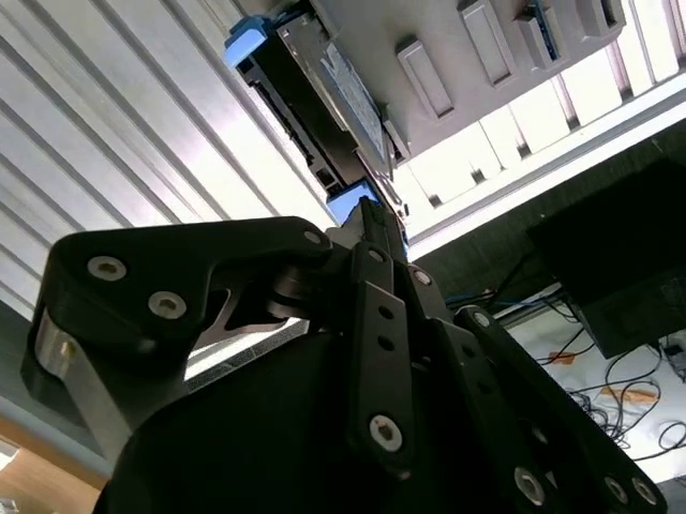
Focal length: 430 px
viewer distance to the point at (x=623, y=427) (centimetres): 155
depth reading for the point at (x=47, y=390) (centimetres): 8
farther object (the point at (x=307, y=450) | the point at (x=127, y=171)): point at (x=127, y=171)
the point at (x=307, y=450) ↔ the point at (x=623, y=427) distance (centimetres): 192
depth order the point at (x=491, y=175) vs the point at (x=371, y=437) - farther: point at (x=491, y=175)
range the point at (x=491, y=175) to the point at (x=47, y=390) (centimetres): 33
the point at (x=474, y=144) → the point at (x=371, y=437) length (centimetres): 31
